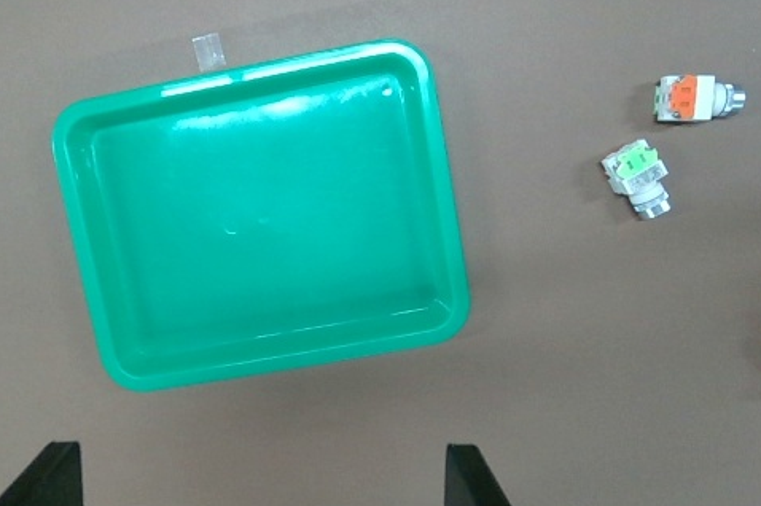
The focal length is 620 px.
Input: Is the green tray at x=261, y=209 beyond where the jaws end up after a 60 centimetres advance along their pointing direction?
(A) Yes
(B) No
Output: B
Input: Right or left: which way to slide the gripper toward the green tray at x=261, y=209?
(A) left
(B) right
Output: A
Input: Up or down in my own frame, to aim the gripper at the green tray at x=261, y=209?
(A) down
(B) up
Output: B
